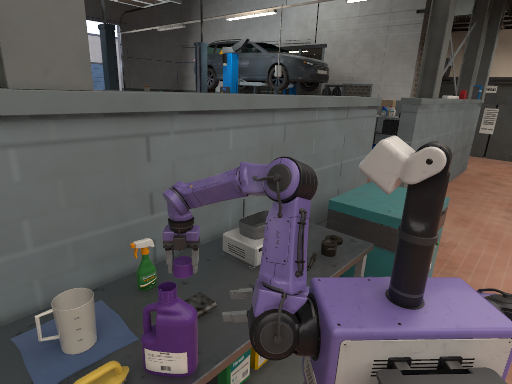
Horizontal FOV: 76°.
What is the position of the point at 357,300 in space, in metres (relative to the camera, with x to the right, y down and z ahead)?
(0.190, 0.203, 0.613)

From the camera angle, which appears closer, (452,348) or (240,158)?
(452,348)

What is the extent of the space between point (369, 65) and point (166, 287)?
453.97 inches

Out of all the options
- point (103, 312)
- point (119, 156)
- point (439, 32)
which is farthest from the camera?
point (439, 32)

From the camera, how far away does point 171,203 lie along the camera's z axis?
2.755 ft

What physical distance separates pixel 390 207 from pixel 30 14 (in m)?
2.134

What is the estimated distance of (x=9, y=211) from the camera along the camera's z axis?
1103mm

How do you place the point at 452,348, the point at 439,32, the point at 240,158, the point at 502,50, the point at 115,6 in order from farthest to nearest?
the point at 115,6, the point at 502,50, the point at 439,32, the point at 240,158, the point at 452,348

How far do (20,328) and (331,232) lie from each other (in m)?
1.582

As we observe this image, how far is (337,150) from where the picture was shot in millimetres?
2773

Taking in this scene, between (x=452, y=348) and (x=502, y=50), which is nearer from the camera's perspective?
(x=452, y=348)

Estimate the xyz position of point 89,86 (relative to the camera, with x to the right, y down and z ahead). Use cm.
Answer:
(-60.3, -38.2, 118.4)

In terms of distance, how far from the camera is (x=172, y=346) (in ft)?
3.071

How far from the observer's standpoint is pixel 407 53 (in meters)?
9.983

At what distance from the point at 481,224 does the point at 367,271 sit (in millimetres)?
3401

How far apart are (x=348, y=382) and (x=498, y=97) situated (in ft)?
39.492

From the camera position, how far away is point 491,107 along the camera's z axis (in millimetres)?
9435

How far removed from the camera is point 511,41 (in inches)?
366.96

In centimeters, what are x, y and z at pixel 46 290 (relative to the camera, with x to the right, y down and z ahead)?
(-80.2, 37.7, 125.1)

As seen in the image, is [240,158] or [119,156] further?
[240,158]

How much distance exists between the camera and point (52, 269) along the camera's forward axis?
1250mm

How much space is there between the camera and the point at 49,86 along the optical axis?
1.091 metres

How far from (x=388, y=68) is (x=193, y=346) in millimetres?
11337
